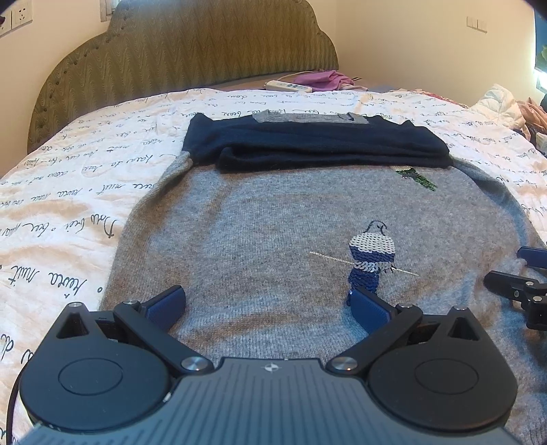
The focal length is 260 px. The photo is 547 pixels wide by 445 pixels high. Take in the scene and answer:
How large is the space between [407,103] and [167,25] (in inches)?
35.58

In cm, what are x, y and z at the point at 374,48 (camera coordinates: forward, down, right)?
(149.9, -143.9, 82.6)

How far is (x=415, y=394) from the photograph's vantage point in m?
0.043

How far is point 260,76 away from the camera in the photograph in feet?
3.940

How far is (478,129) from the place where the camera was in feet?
1.373

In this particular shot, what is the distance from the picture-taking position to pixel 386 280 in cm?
14.4

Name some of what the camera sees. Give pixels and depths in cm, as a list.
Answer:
- white bedspread (79, 192): 23.2 cm
- sequin bird (371, 255): 16.1 cm
- grey sweater (246, 246): 16.7 cm
- olive headboard (191, 51): 83.3 cm

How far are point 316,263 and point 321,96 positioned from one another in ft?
1.758

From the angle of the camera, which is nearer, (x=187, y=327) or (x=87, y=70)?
(x=187, y=327)

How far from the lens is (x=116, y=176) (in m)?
0.255

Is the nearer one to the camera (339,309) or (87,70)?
(339,309)

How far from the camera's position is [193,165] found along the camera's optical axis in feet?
0.820

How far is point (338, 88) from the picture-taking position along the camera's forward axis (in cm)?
80.3

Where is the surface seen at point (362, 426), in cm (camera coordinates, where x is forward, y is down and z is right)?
(3.8, 4.0, 1.9)

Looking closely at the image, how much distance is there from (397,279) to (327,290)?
4.7cm

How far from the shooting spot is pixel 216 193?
0.706 ft

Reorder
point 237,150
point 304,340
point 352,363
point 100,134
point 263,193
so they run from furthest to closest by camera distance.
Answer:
point 100,134, point 237,150, point 263,193, point 304,340, point 352,363

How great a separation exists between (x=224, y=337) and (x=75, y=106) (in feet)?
2.980
